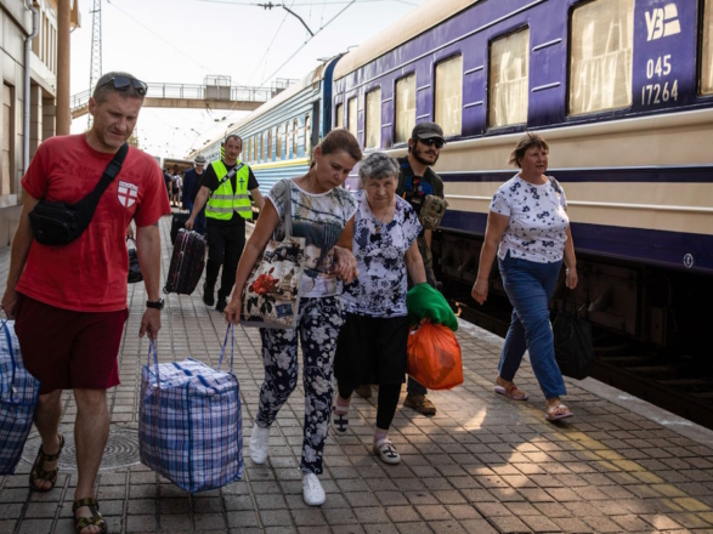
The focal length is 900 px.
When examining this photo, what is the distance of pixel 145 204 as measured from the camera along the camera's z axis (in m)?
3.62

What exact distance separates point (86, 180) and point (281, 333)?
3.61 feet

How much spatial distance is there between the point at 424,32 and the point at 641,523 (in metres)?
7.37

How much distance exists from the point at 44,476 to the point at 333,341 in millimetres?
1390

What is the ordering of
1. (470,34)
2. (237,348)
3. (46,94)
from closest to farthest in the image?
(237,348)
(470,34)
(46,94)

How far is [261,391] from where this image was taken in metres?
4.28

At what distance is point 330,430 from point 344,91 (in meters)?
9.68

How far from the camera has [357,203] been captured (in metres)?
4.43

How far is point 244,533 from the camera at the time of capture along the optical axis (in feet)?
11.6

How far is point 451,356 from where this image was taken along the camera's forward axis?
4457 millimetres

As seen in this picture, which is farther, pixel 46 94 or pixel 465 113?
pixel 46 94

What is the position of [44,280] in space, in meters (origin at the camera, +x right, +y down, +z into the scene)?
(-1.21, 0.05, 3.45)

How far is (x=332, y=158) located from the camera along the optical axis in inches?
150

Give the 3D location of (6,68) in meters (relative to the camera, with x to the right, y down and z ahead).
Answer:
(-6.60, -3.75, 16.71)

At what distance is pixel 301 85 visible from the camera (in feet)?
56.8

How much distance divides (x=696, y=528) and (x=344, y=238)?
192 centimetres

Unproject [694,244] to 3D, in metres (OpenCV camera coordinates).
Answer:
(2.07, -0.14, 5.61)

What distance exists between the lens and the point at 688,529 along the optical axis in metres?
3.75

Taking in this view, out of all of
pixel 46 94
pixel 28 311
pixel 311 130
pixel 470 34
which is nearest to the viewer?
pixel 28 311

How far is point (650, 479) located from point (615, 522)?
632 mm

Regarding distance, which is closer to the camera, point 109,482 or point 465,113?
point 109,482

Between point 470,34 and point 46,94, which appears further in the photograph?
point 46,94

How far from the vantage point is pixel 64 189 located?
11.2 feet
